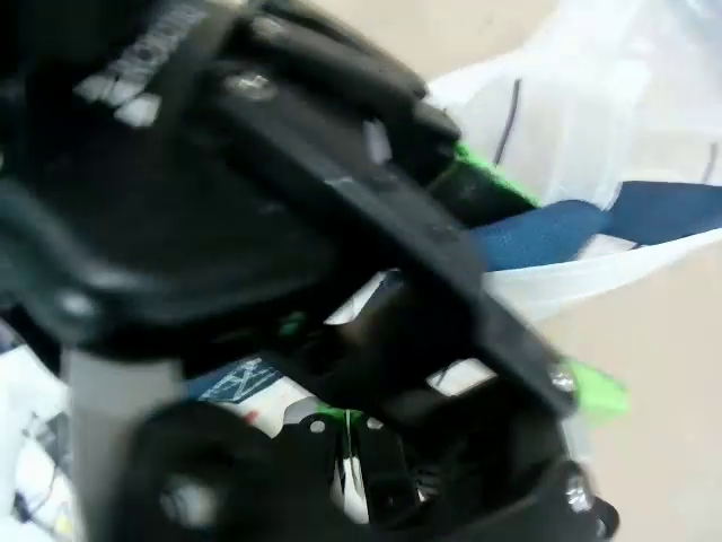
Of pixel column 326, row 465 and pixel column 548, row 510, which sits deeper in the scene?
pixel column 326, row 465
